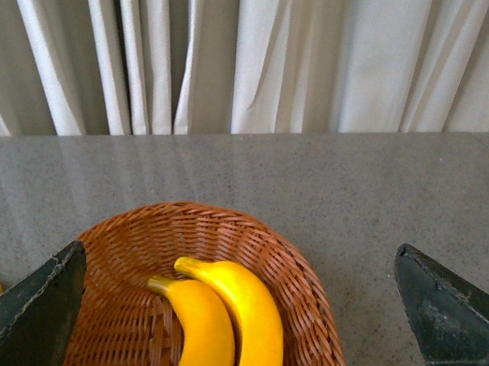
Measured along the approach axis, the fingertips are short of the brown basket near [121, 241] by 19.5 centimeters.
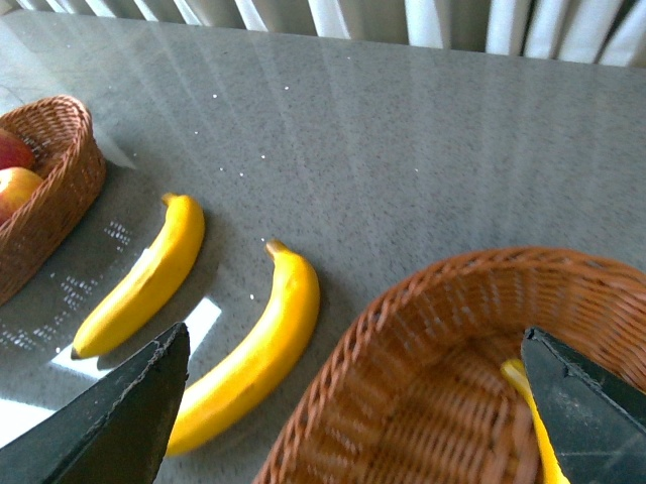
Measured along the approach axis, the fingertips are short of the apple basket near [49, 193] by 30.2 centimeters.
